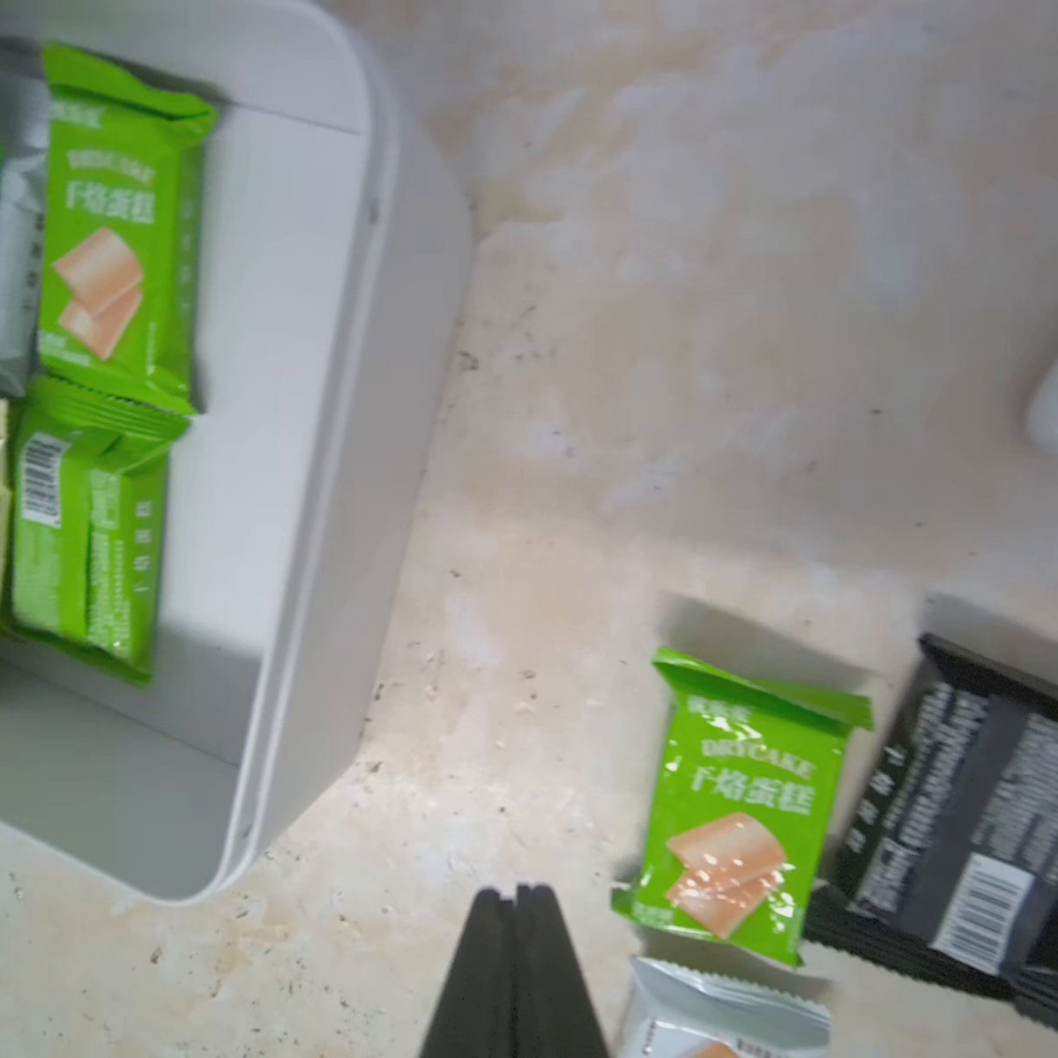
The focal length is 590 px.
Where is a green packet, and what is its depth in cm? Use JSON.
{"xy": [753, 758], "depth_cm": 14.9}
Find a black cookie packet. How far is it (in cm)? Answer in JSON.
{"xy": [1012, 769], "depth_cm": 13.7}
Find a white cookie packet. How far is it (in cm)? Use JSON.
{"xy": [695, 1016], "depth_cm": 16.6}
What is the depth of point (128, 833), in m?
0.16
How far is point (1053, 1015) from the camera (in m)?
0.14
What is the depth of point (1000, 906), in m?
0.14
